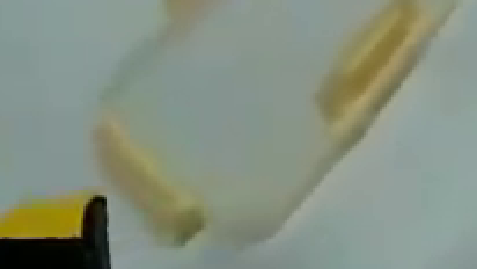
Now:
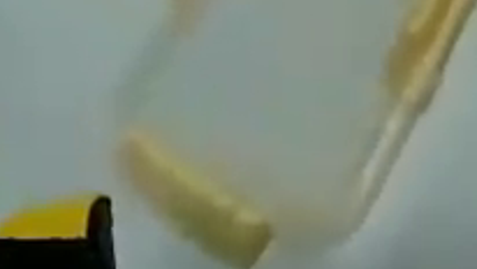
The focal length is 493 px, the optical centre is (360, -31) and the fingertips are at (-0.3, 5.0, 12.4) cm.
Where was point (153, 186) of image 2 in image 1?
[119, 168]
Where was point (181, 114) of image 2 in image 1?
[154, 113]
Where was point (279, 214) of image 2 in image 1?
[215, 208]
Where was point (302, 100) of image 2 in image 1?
[254, 118]
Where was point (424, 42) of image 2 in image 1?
[358, 85]
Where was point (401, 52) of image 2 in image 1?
[332, 90]
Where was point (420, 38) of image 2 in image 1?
[352, 80]
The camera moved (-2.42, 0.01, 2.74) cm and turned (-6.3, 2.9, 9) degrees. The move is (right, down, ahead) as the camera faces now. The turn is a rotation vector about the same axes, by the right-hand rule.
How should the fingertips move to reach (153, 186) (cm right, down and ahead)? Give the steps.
Match in image 1: (119, 168)
Lens distortion: too large to triangulate
Estimated depth ≈ 15.9 cm
Right of the camera ≈ -7.7 cm
Down from the camera ≈ 8.1 cm
From the fingertips = (right, down, depth) - fingertips = (-7.7, 8.1, 15.9) - (-0.3, 5.0, 12.4) = (-7.4, 3.1, 3.5) cm
Would closing now pinch that exact spot? no
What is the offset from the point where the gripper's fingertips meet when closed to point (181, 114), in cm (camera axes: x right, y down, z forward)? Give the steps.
Match in image 1: (154, 113)
Lens distortion: too large to triangulate
Estimated depth ≈ 17.6 cm
Right of the camera ≈ -6.9 cm
Down from the camera ≈ 5.6 cm
From the fingertips = (right, down, depth) - fingertips = (-6.9, 5.6, 17.6) - (-0.3, 5.0, 12.4) = (-6.6, 0.6, 5.2) cm
Would closing now pinch that exact spot? no
